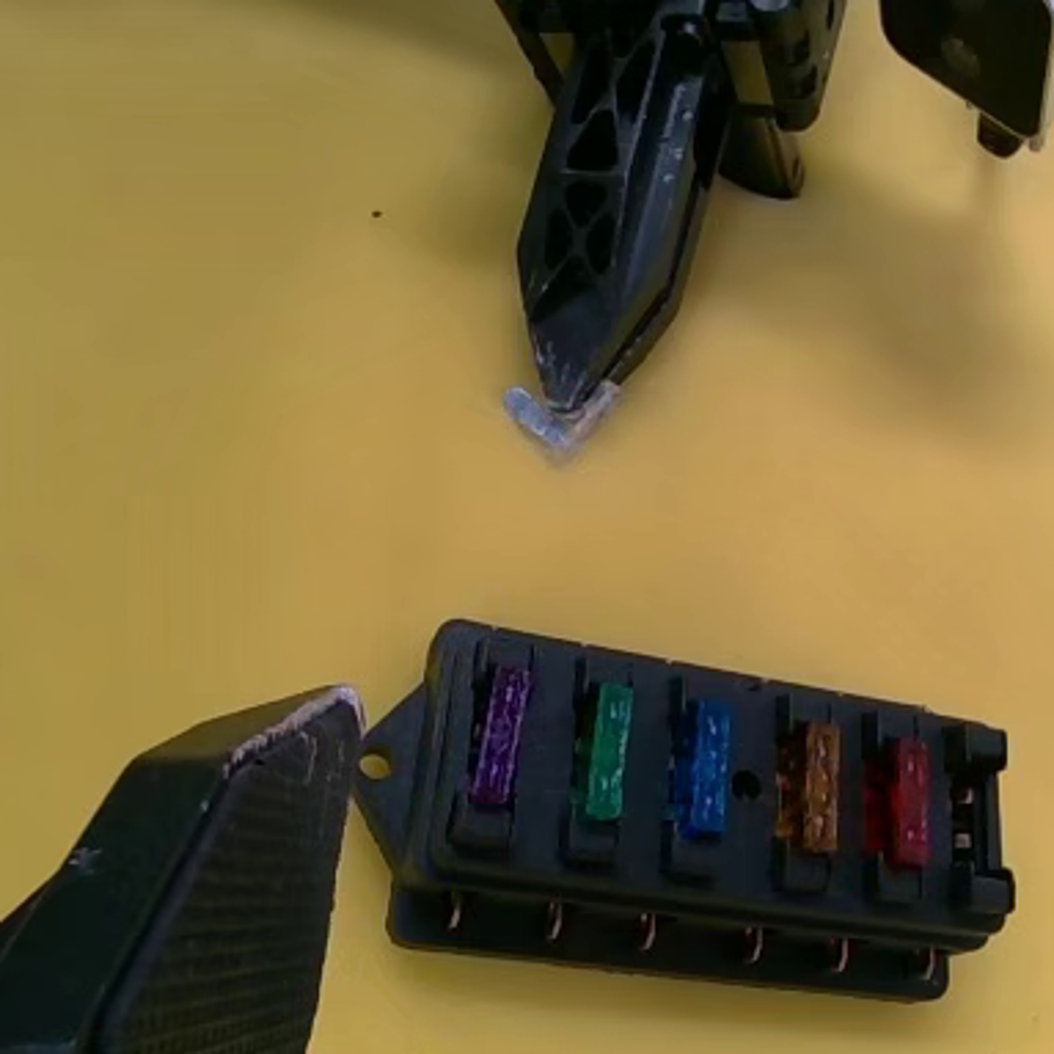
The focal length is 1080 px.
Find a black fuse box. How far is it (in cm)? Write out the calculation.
Position in the image: (573, 804)
Endpoints: (670, 973), (705, 669)
Size in pixels = sqrt((705 - 670)**2 + (973 - 669)**2) = 306 px
Actual size ~ 4.9 cm
Depth = focal length * actual size / size in pixels = 1080 * 4.9 / 306 = 17.3 cm
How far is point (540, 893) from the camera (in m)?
0.160
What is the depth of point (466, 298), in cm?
21.5
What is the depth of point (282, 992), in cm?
8.1
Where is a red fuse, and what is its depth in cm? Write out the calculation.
Position in the image: (904, 846)
Endpoints: (908, 738), (908, 868)
Size in pixels = 868 - 738 = 130 px
Actual size ~ 2.1 cm
Depth = focal length * actual size / size in pixels = 1080 * 2.1 / 130 = 17.4 cm
